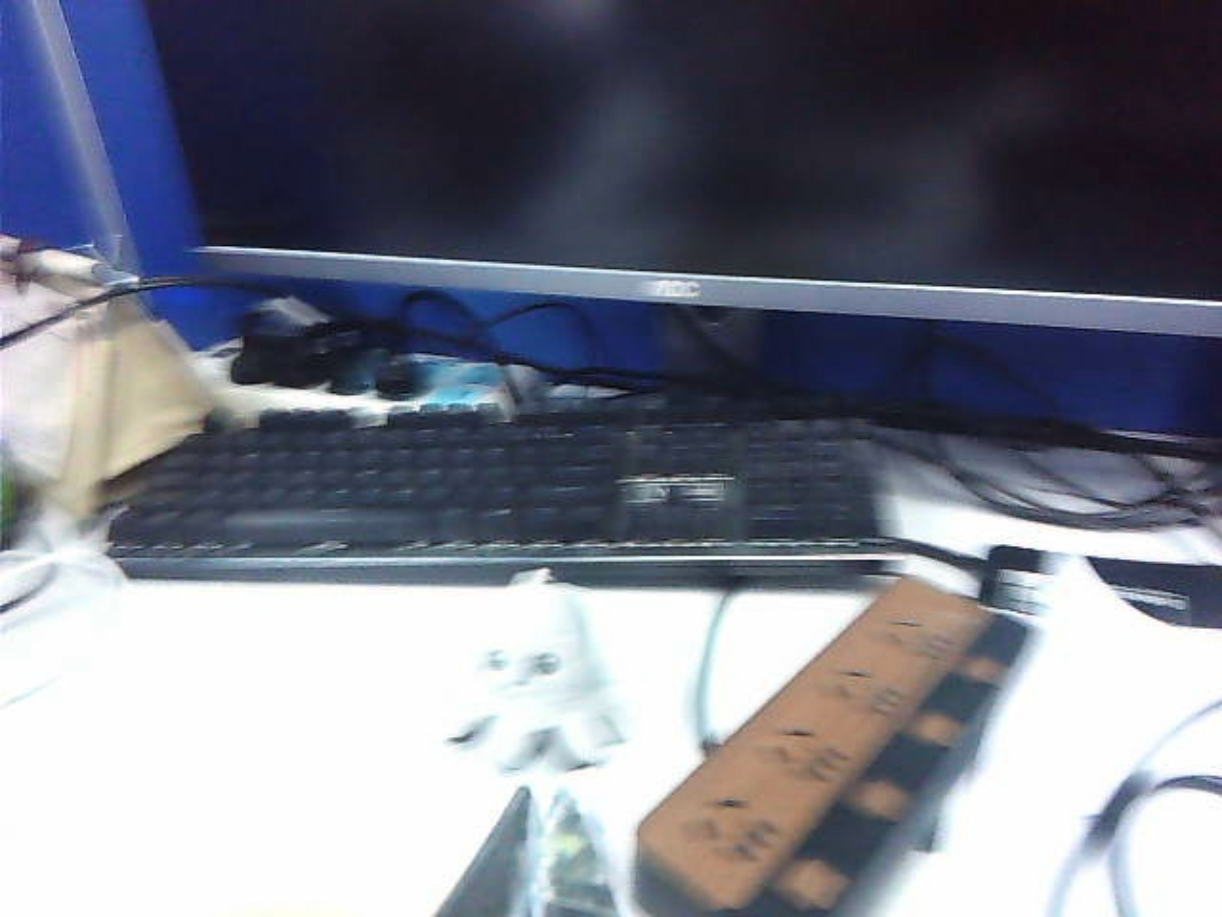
length (the black keyboard at <617, 491>) (cm): 41
closer one (the wood-topped power strip at <795, 816>, the black keyboard at <617, 491>): wood-topped power strip
